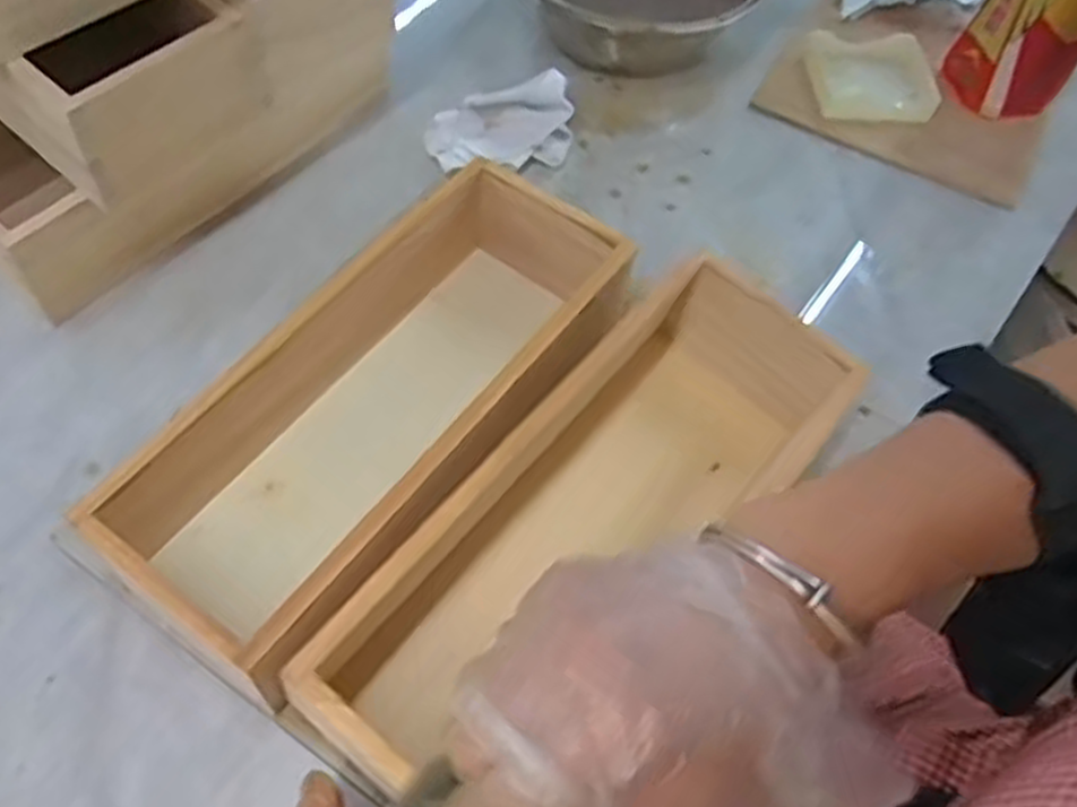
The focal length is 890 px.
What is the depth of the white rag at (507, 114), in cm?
56.0
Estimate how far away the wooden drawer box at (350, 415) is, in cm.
42.3
